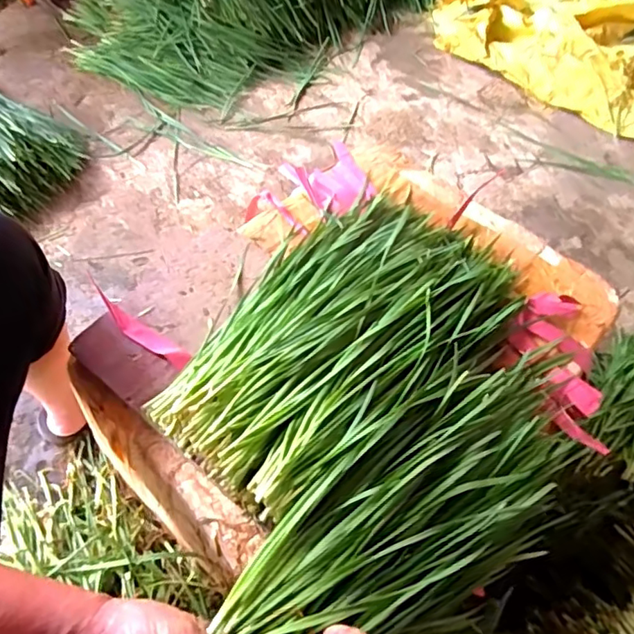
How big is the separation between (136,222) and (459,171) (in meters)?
0.75

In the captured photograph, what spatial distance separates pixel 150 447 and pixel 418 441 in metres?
0.27

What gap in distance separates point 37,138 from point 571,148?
48.85 inches

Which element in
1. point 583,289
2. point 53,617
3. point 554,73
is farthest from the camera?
point 554,73

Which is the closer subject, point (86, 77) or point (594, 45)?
point (86, 77)

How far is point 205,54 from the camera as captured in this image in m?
1.28

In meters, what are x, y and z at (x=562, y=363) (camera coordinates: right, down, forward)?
(0.285, 0.052, 0.666)

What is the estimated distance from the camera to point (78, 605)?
355 millimetres

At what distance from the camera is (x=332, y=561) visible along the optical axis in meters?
0.42

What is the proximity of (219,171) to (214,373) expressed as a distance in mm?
774

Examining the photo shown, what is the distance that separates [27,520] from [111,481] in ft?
0.39

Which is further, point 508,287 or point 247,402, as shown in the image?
point 508,287

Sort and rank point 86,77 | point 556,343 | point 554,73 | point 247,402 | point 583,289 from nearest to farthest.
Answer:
1. point 247,402
2. point 556,343
3. point 583,289
4. point 86,77
5. point 554,73

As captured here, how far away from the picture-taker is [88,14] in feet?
4.26

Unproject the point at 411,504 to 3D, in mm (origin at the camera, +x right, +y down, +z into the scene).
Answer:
(79, 159, 483)

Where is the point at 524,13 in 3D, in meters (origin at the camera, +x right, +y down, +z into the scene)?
(0.594, -0.876, 1.552)

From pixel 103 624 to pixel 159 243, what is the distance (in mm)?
794

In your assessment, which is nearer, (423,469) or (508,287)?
(423,469)

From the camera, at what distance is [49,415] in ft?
2.53

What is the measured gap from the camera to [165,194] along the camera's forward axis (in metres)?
1.13

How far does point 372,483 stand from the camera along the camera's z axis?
0.47 metres

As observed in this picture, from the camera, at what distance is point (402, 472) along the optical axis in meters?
0.49

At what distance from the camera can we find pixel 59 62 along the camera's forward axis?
1.25 meters
